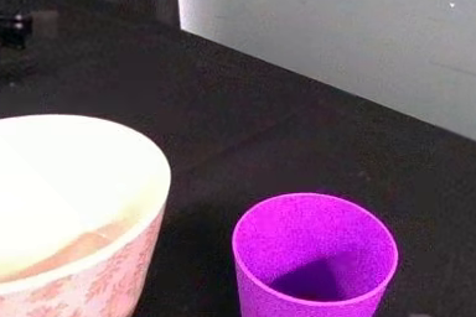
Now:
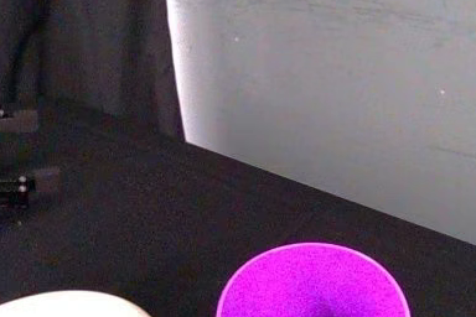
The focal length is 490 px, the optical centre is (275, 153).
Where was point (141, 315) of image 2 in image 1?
[140, 138]
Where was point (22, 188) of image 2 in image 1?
[19, 26]
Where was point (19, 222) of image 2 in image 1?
[11, 83]
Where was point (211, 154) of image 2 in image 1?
[209, 43]
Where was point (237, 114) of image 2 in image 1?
[237, 21]
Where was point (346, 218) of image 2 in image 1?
[345, 106]
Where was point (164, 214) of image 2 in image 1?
[160, 89]
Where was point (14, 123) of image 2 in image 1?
out of view
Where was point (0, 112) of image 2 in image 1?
out of view
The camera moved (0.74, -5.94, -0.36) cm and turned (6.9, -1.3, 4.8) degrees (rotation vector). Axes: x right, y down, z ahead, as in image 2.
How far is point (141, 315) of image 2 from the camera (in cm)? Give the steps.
In image 1: (140, 138)
Lens distortion: small
With the camera's turn undone = (140, 138) rotated by (-6.9, 1.3, -4.8) degrees = (153, 208)
Parallax in y = 208 - 315 = -107 px
Pixels from centre = 208 - 153 = 55 px
Depth = (focal length * move down - pixels from centre * move ahead) / parallax = (490 * (-5.94) - 55 * (-0.36)) / (-107) = (-2910.6 - (-19.8)) / (-107) = -2890.8 / (-107) = 27.0 cm
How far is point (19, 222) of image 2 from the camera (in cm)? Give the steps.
In image 1: (11, 83)
Lens distortion: small
With the camera's turn undone = (11, 83) rotated by (-6.9, 1.3, -4.8) degrees = (25, 164)
Parallax in y = 164 - 222 = -58 px
Pixels from centre = 164 - 153 = 11 px
Depth = (focal length * move down - pixels from centre * move ahead) / parallax = (490 * (-5.94) - 11 * (-0.36)) / (-58) = (-2910.6 - (-3.96)) / (-58) = -2906.64 / (-58) = 50.1 cm
